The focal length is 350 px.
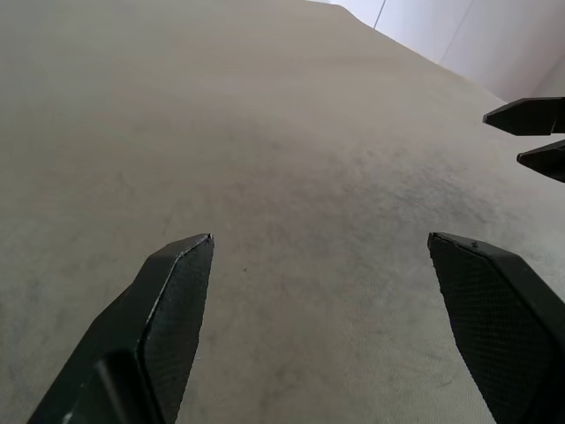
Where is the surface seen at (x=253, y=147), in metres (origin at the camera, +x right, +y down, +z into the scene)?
(-0.021, -0.048, 0.250)

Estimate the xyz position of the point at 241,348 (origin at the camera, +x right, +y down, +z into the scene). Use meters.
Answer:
(-0.016, 0.052, 0.136)

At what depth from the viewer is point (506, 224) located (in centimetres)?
26.0

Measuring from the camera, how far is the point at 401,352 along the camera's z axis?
154 mm

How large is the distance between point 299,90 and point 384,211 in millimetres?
189

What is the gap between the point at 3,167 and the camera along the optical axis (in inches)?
6.95

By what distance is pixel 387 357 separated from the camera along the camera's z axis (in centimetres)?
15.0

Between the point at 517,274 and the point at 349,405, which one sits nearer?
the point at 517,274

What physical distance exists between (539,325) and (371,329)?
0.342 feet

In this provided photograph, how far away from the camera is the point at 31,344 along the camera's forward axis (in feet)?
0.39

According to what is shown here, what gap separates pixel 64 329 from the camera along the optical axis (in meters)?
0.12

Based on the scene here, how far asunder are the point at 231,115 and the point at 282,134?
0.146 ft

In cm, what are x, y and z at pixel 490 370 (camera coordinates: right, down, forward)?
(4.4, 3.3, 7.3)

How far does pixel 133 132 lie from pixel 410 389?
214 mm

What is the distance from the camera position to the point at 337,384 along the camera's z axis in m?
0.14

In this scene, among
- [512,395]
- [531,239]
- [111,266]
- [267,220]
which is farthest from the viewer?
[531,239]

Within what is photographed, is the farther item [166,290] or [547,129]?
[547,129]

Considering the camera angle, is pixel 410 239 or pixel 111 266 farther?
pixel 410 239

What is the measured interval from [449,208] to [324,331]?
0.16m

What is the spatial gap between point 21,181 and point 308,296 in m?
0.15

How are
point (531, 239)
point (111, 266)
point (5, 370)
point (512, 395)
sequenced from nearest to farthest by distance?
point (512, 395) → point (5, 370) → point (111, 266) → point (531, 239)

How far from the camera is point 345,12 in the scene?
0.81 meters

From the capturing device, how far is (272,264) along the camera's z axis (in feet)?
0.57
